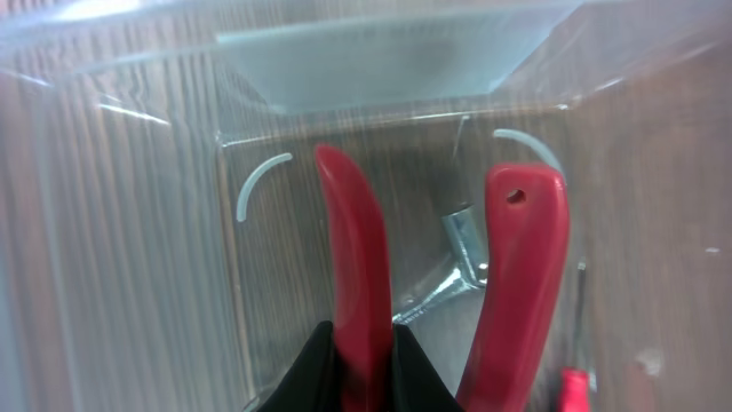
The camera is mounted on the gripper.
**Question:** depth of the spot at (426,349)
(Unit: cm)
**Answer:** The spot at (426,349) lies at roughly 17.5cm from the camera.

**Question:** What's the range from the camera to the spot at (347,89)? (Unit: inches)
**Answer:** Measured from the camera, the spot at (347,89) is 6.7in away.

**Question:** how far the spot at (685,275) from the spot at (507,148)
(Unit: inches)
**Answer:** The estimated distance from the spot at (507,148) to the spot at (685,275) is 4.0in.

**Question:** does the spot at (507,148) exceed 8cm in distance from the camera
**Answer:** Yes

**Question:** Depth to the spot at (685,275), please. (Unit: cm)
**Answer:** The depth of the spot at (685,275) is 17.1cm.

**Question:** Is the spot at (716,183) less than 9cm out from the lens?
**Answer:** No

